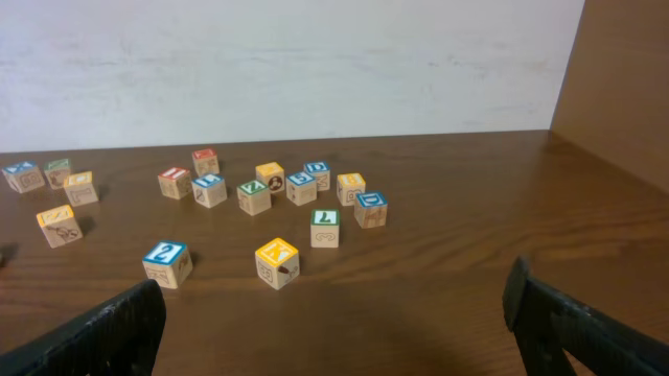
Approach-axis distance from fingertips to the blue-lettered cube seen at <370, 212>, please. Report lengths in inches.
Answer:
10.6 inches
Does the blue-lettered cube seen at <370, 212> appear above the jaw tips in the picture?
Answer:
yes
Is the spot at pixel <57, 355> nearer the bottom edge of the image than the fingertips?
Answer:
yes
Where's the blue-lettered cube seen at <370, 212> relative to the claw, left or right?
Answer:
right
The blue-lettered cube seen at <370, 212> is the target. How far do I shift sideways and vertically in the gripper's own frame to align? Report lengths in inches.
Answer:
right by 1.7 inches / down by 4.6 inches
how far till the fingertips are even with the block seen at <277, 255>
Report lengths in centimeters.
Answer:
18.7 centimeters
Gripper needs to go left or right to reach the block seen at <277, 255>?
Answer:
left
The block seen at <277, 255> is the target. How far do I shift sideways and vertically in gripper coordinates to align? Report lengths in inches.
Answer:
left by 2.0 inches / down by 4.6 inches
